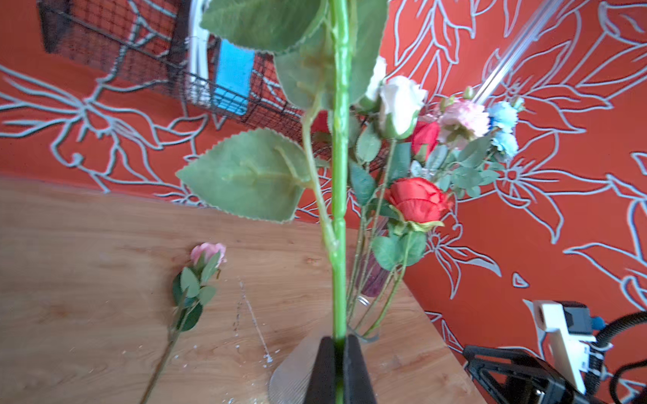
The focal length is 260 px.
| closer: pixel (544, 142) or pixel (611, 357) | pixel (611, 357) |
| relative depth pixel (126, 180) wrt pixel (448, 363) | -10.2 cm |
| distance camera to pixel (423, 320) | 75.5 cm |
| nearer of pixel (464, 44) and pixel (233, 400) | pixel (233, 400) |
